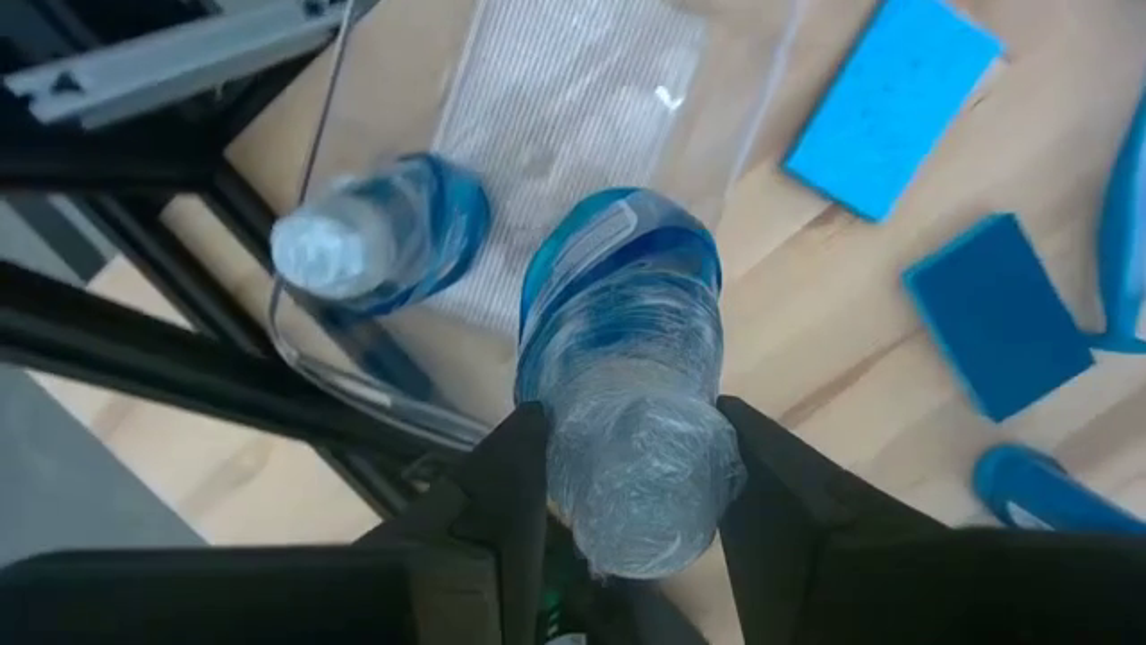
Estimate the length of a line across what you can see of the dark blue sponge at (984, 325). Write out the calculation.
Physical size: about 6.7 cm
Endpoints: (944, 350), (1051, 286)
Apparent size = sqrt((1051 - 944)^2 + (350 - 286)^2) = 125 px
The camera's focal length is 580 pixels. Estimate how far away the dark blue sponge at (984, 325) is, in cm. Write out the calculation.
Depth = focal length * physical size / apparent size = 580 * 6.7 / 125 = 31.1 cm
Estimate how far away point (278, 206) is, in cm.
33.2
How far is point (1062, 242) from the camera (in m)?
0.324
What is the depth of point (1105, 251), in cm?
31.2
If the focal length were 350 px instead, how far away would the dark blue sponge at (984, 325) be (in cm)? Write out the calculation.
Depth = focal length * physical size / apparent size = 350 * 6.7 / 125 = 18.8 cm
